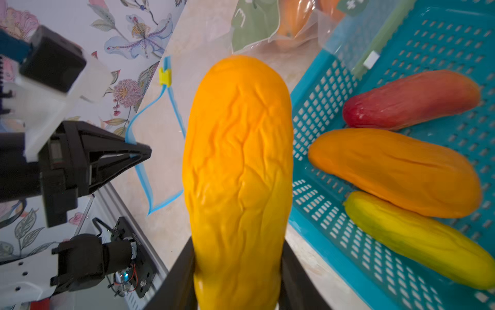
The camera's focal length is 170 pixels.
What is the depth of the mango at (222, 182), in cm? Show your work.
True span ≈ 4.3 cm
Endpoints: (182, 182), (292, 183)
Span in pixels = √((292 − 182)² + (183 − 182)²) = 110 px
Distance from the camera = focal length × true span / span in pixels = 170 × 4.3 / 110 = 6.6 cm
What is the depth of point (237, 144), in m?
0.063
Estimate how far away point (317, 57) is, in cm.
19.4
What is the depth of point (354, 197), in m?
0.203
